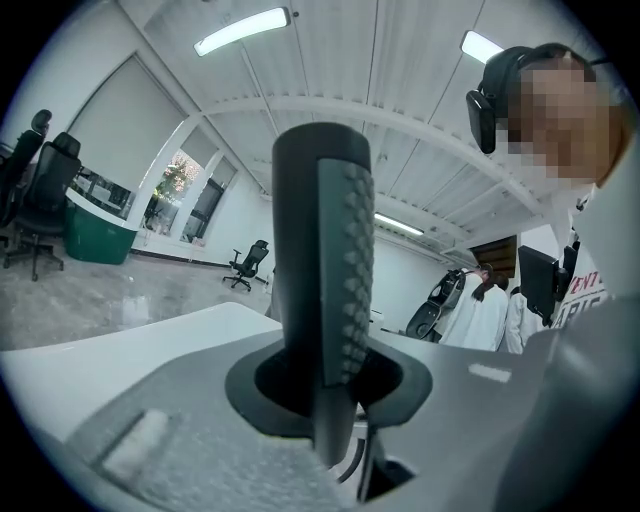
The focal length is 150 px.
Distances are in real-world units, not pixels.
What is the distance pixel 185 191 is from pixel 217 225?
3.879 feet

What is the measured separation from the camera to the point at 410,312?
3.762 meters

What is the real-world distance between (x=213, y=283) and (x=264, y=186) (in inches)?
124.31

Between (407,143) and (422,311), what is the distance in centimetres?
210.4

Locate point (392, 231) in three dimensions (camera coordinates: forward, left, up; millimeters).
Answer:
(4095, -2032, 569)

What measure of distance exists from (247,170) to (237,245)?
7.236 feet

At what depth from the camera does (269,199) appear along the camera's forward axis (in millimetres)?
4593

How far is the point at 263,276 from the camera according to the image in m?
4.259

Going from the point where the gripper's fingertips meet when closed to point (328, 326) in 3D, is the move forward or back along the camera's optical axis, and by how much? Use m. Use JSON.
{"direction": "back", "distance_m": 0.060}

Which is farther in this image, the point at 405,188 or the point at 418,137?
the point at 405,188

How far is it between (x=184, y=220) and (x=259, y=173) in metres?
2.251

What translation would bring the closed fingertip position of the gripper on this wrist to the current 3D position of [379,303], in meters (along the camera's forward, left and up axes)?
(3.802, -1.589, -1.400)

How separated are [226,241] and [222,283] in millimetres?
1488

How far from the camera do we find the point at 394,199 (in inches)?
113.44

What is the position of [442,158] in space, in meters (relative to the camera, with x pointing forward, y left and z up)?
(1.505, -1.611, 1.242)

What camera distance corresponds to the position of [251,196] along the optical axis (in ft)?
13.622

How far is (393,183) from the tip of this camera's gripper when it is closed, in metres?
3.008

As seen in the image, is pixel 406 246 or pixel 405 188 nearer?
pixel 405 188

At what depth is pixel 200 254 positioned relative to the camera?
3121 millimetres

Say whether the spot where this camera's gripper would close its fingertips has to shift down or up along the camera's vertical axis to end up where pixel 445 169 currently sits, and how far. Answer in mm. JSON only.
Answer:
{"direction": "up", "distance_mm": 1217}

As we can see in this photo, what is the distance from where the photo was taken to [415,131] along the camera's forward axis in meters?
1.212

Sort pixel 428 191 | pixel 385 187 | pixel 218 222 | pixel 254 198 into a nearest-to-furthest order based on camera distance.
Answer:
pixel 428 191 < pixel 385 187 < pixel 218 222 < pixel 254 198

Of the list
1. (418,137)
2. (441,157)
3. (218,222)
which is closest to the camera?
(418,137)

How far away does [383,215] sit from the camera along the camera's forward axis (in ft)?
10.113

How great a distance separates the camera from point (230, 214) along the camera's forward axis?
144.03 inches

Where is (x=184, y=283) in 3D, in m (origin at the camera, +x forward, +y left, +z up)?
(1.995, 2.311, -0.545)

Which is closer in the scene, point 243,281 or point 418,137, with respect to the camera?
point 418,137
